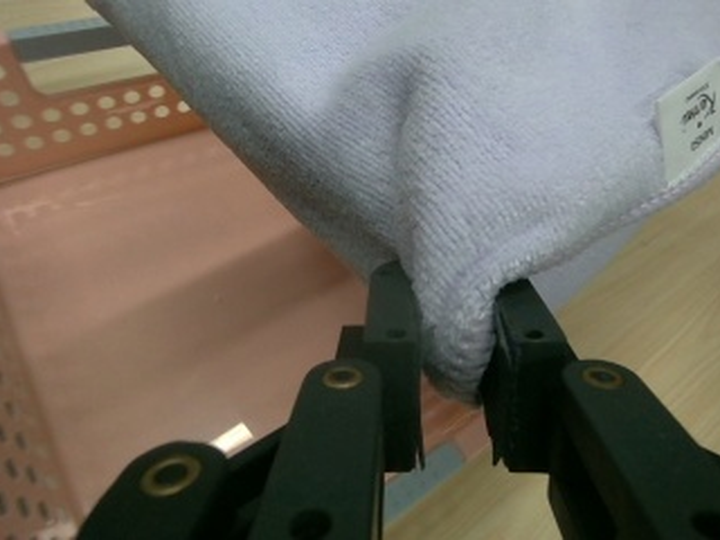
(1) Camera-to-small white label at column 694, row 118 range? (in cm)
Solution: 11.2
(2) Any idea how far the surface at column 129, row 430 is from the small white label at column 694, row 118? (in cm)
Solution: 26.6
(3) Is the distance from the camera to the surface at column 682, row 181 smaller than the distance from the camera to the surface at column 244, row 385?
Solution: Yep.
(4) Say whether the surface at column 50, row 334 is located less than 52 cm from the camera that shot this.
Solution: Yep.
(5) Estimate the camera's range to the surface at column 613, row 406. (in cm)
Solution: 6.1
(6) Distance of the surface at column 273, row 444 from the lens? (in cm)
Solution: 6.9
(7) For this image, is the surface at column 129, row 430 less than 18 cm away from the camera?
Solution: Nope.
